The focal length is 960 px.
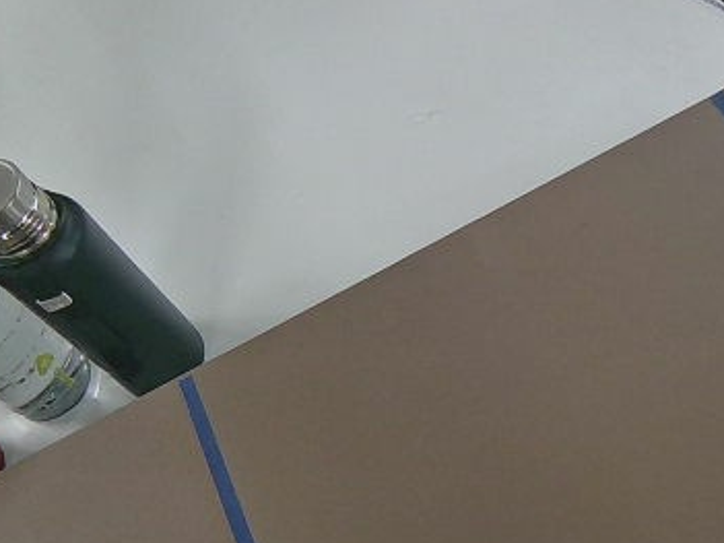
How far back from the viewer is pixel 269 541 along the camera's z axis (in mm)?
562

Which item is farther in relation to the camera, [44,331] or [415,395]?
[44,331]

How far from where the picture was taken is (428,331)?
1.988 ft

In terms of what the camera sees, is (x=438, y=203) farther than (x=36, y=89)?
No

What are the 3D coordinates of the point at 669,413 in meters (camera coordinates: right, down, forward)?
(0.175, 0.081, 0.530)

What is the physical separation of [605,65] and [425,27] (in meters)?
0.17

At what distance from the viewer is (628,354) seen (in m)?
0.56

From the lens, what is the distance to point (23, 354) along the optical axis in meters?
0.71

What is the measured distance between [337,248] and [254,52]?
0.827 feet

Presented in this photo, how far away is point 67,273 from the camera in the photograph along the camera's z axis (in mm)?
628

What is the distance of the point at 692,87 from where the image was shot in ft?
2.55

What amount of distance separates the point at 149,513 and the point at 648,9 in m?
0.58

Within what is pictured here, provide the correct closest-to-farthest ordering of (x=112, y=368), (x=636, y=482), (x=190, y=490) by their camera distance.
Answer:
(x=636, y=482), (x=190, y=490), (x=112, y=368)

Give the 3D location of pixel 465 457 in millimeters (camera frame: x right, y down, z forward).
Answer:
(60, 109, 554)

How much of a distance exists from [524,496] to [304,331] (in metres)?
0.19

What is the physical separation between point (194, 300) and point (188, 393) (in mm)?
179

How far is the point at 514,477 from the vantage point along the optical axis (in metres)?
0.54

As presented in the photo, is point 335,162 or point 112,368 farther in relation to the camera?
point 335,162

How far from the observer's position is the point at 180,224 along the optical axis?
2.796 ft

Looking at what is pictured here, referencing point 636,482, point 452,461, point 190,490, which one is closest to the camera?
point 636,482

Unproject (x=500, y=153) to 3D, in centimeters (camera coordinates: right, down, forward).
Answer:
(11.4, -9.7, 79.6)

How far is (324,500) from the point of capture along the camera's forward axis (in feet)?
1.85

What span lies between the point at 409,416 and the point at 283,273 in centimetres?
24.8
